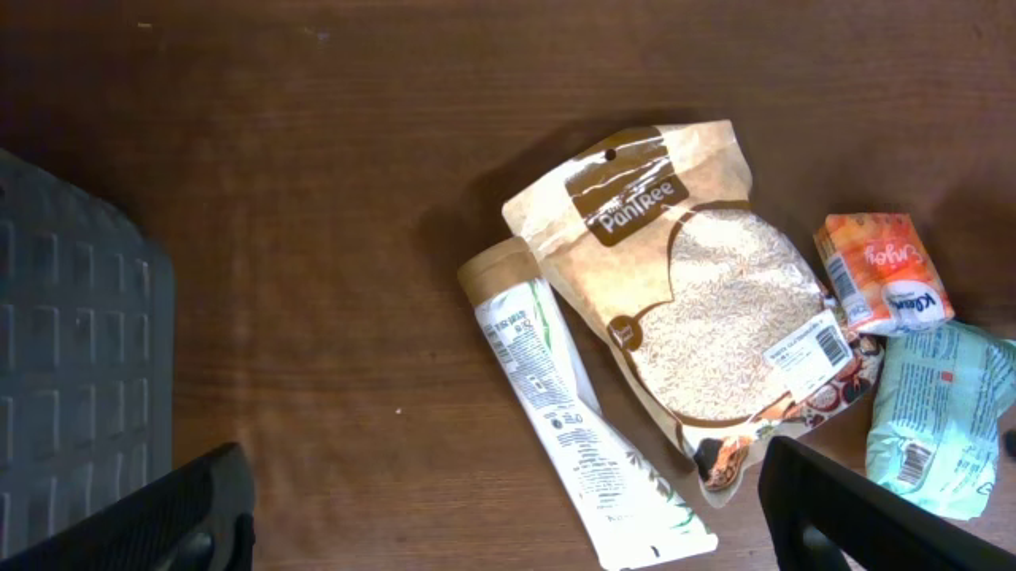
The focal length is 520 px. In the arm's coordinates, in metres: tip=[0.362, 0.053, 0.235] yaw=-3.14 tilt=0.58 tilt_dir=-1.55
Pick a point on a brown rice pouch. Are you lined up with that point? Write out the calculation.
Brown rice pouch: pixel (686, 279)
Spot straight below the gripper: (510, 388)
Error right in the picture ≈ 0.111 m
Error up in the picture ≈ 0.069 m
Picture right, in the arm's axes = (cos(yaw), sin(yaw)) = (cos(-3.14), sin(-3.14)) = (-1.000, -0.002)
Picture up, in the arm's axes = (-sin(yaw), cos(yaw)) = (0.002, -1.000)
Move = error right × picture right + error up × picture up = 0.111 × (-1.000, -0.002) + 0.069 × (0.002, -1.000) = (-0.111, -0.069) m
Goal = tip + move = (0.362, 0.053) + (-0.111, -0.069) = (0.251, -0.016) m
Distance to move = √((-0.111)² + (-0.069)²) = 0.131 m
Lined up (within 0.02 m)? 0.131 ≥ 0.02, so no
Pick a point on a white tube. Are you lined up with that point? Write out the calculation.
White tube: pixel (643, 525)
Spot straight below the gripper: (510, 388)
Error right in the picture ≈ 0.079 m
Error up in the picture ≈ -0.079 m
Picture right, in the arm's axes = (cos(yaw), sin(yaw)) = (cos(-3.14), sin(-3.14)) = (-1.000, -0.002)
Picture up, in the arm's axes = (-sin(yaw), cos(yaw)) = (0.002, -1.000)
Move = error right × picture right + error up × picture up = 0.079 × (-1.000, -0.002) + (-0.079) × (0.002, -1.000) = (-0.079, 0.079) m
Goal = tip + move = (0.362, 0.053) + (-0.079, 0.079) = (0.283, 0.132) m
Distance to move = √((-0.079)² + 0.079²) = 0.112 m
Lined up (within 0.02 m)? 0.112 ≥ 0.02, so no
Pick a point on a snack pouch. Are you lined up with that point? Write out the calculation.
Snack pouch: pixel (946, 389)
Spot straight below the gripper: (510, 388)
Error right in the picture ≈ 0.261 m
Error up in the picture ≈ 0.003 m
Picture right, in the arm's axes = (cos(yaw), sin(yaw)) = (cos(-3.14), sin(-3.14)) = (-1.000, -0.002)
Picture up, in the arm's axes = (-sin(yaw), cos(yaw)) = (0.002, -1.000)
Move = error right × picture right + error up × picture up = 0.261 × (-1.000, -0.002) + 0.003 × (0.002, -1.000) = (-0.261, -0.004) m
Goal = tip + move = (0.362, 0.053) + (-0.261, -0.004) = (0.101, 0.049) m
Distance to move = √((-0.261)² + (-0.004)²) = 0.261 m
Lined up (within 0.02 m)? 0.261 ≥ 0.02, so no
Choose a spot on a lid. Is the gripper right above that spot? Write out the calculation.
Lid: pixel (502, 267)
Spot straight below the gripper: (510, 388)
Error right in the picture ≈ -0.006 m
Error up in the picture ≈ 0.070 m
Picture right, in the arm's axes = (cos(yaw), sin(yaw)) = (cos(-3.14), sin(-3.14)) = (-1.000, -0.002)
Picture up, in the arm's axes = (-sin(yaw), cos(yaw)) = (0.002, -1.000)
Move = error right × picture right + error up × picture up = -0.006 × (-1.000, -0.002) + 0.070 × (0.002, -1.000) = (0.006, -0.070) m
Goal = tip + move = (0.362, 0.053) + (0.006, -0.070) = (0.368, -0.017) m
Distance to move = √(0.006² + (-0.070)²) = 0.070 m
Lined up (within 0.02 m)? 0.070 ≥ 0.02, so no
